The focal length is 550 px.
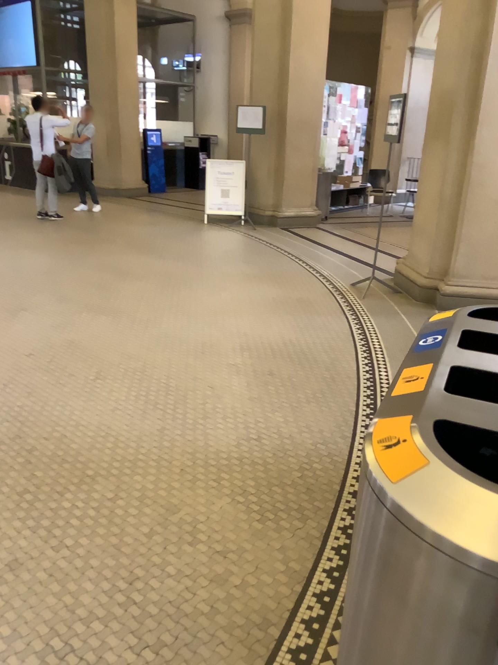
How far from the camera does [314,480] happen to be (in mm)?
2494

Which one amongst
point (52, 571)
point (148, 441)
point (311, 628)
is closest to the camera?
point (311, 628)

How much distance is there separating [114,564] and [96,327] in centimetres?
253

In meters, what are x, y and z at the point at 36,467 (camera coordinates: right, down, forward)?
(-0.98, 0.63, 2.51)

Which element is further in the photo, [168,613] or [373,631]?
[168,613]

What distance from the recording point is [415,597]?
81 centimetres

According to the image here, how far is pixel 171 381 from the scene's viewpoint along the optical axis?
3.41 metres

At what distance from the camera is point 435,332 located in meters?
1.46

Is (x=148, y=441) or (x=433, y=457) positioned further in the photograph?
(x=148, y=441)

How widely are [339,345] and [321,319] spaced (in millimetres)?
550

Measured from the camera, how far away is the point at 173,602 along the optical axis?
6.01 feet

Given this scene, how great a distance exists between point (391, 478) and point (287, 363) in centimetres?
286

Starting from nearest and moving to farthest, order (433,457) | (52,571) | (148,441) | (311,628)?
(433,457) → (311,628) → (52,571) → (148,441)

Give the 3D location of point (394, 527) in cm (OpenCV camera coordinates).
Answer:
(22, 30, 83)

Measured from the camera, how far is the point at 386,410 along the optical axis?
42.4 inches

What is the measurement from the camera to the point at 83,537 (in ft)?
6.89

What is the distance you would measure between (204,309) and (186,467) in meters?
2.32

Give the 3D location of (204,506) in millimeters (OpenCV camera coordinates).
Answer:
(-190, 740, 2311)

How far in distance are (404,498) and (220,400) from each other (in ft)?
7.96

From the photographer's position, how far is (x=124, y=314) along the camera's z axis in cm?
455

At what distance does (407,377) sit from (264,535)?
125cm

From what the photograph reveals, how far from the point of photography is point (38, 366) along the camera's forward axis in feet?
11.7
